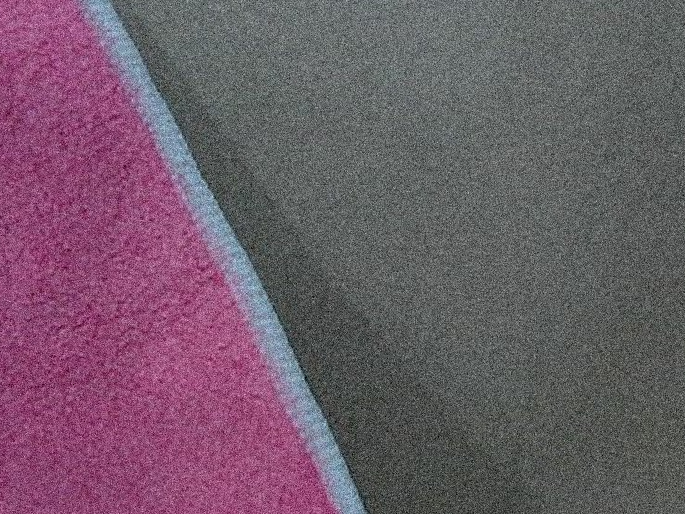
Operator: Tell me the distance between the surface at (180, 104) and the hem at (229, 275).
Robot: ~42 mm
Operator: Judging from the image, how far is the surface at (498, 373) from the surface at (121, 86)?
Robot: Best guess: 107 mm.
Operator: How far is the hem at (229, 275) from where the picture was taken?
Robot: 193 mm or so.
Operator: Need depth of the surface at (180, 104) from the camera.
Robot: Approximately 200 mm.
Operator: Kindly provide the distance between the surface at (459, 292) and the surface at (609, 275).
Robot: I get 33 mm.
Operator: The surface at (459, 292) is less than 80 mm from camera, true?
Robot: no
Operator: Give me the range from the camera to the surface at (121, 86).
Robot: Somewhere near 198 mm.
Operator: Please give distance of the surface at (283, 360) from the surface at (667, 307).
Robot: Around 84 mm, point to point.
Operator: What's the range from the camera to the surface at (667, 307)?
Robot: It's about 182 mm away.
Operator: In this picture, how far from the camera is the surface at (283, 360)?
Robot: About 190 mm from the camera.
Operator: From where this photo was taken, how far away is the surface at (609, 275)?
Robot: That's 184 mm.
